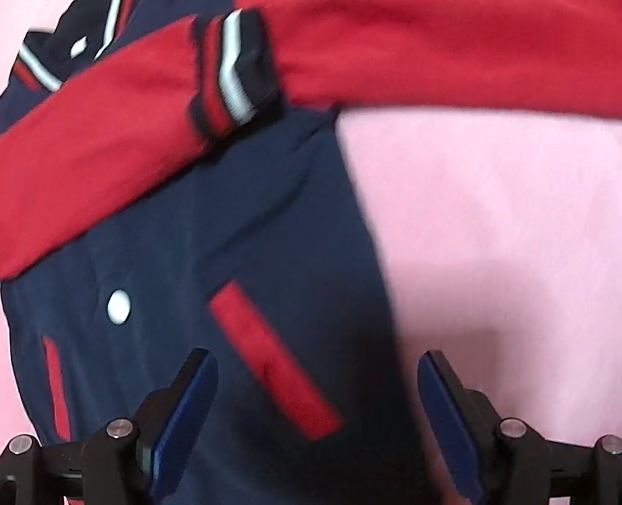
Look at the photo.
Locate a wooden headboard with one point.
I can't tell, because I don't see any wooden headboard.
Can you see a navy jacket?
yes
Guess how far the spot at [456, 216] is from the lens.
Approximately 179 mm.
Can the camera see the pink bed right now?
yes
